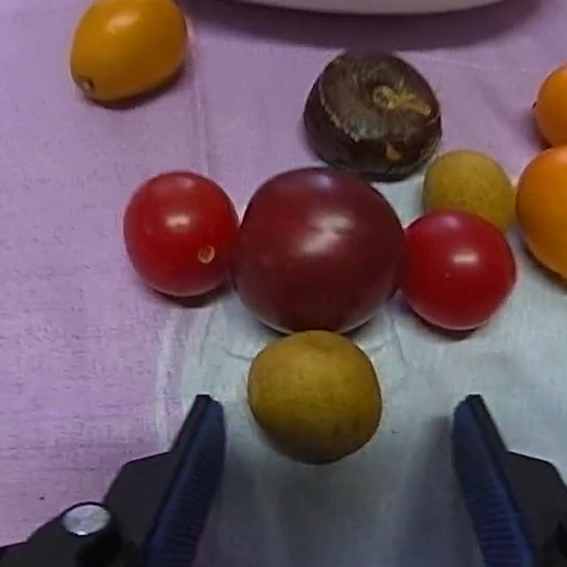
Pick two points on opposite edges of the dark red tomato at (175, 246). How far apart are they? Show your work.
Physical size ≈ 2.9 cm
Edges: (166, 294), (190, 173)
Size in pixels = √((190 - 166)² + (294 - 173)²) = 123 px
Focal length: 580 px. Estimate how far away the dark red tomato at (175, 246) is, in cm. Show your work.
Depth = focal length · physical size / size in pixels = 580 · 2.9 / 123 = 13.7 cm
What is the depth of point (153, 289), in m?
0.144
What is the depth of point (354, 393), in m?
0.114
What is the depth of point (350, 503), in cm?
12.1
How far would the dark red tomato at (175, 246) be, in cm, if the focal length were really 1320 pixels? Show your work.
Depth = focal length · physical size / size in pixels = 1320 · 2.9 / 123 = 31.1 cm
